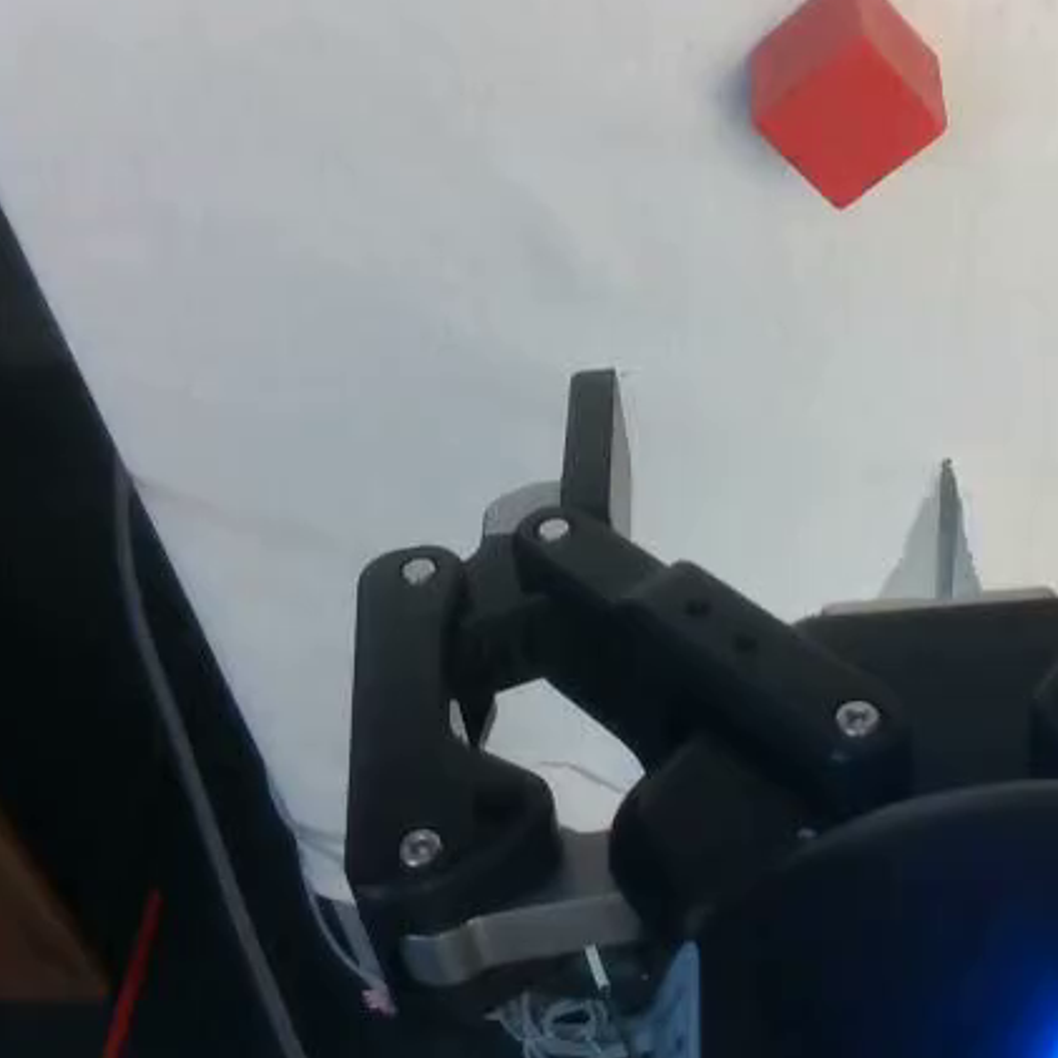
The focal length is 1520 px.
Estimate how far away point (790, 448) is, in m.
0.69
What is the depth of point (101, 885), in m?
1.20
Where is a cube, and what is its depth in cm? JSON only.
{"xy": [843, 84], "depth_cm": 51.0}
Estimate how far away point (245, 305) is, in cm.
64.6
